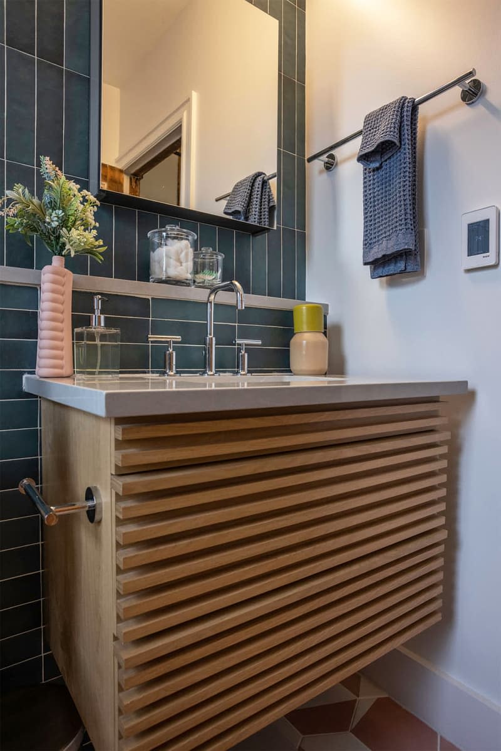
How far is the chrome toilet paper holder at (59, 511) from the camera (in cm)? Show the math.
Opposite edges: (20, 492), (102, 503)
Real size ≈ 12.9 cm
Apparent size = √((102 − 20)² + (503 − 492)²) = 83 px
Focal length ≈ 450 px
Depth = focal length × real size ÷ apparent size = 450 × 12.9 ÷ 83 = 69.9 cm
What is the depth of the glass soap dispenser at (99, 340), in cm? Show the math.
Opposite edges: (96, 294), (96, 375)
Real size ≈ 18.4 cm
Apparent size = 375 − 294 = 81 px
Depth = focal length × real size ÷ apparent size = 450 × 18.4 ÷ 81 = 102.2 cm
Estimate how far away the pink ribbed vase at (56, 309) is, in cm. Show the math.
Opposite edges: (54, 256), (54, 378)
Real size ≈ 27.1 cm
Apparent size = 378 − 256 = 122 px
Depth = focal length × real size ÷ apparent size = 450 × 27.1 ÷ 122 = 100.0 cm
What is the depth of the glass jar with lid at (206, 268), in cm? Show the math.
Opposite edges: (208, 247), (208, 288)
Real size ≈ 12.5 cm
Apparent size = 288 − 247 = 41 px
Depth = focal length × real size ÷ apparent size = 450 × 12.5 ÷ 41 = 137.2 cm
